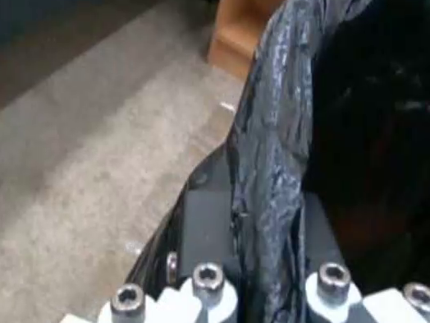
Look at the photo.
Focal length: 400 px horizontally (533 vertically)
Verify: the spot at pixel (260, 195) has smaller depth from the camera than the spot at pixel (151, 146).
yes
Between the liner at (273, 233) and the spot at pixel (268, 71), how far is it? Report lengths in cm.
4 centimeters
For this image, determine the depth of the spot at pixel (307, 58). Report lengths in cm.
12 centimeters
What's the distance from my viewpoint to the spot at pixel (214, 276)? Report lengths in cm.
9 centimeters
Please tell me whether the spot at pixel (268, 71) or the spot at pixel (306, 309) is farther from the camera.
the spot at pixel (268, 71)
